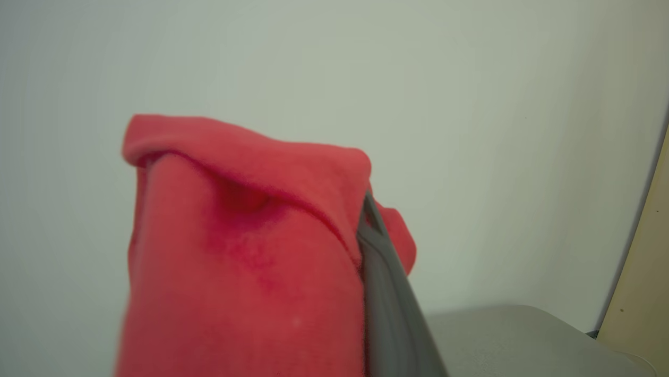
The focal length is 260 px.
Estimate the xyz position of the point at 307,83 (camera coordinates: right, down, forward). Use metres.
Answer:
(-0.049, -0.190, 0.472)

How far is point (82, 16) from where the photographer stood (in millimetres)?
356

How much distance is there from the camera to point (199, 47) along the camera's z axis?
0.414 m

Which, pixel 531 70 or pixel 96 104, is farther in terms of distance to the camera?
pixel 531 70

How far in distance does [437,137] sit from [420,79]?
4.74 inches

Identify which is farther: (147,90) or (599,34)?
(599,34)

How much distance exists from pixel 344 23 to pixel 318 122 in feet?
0.568

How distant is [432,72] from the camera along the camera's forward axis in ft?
1.665

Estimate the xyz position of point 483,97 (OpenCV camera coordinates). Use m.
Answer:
(0.312, -0.191, 0.543)

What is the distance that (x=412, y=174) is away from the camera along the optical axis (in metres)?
0.553

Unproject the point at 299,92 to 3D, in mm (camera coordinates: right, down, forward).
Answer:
(-62, -174, 474)

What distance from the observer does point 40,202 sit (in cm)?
42.0

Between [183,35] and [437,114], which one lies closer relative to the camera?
[183,35]

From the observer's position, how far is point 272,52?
44.3 cm

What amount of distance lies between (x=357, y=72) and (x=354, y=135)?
0.115 meters

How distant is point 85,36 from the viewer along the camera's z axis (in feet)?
1.199

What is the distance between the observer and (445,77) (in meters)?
0.515

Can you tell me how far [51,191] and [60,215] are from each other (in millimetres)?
44

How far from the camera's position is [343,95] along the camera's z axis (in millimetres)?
492

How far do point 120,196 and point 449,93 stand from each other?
2.109 feet

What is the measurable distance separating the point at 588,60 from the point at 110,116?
98.3cm
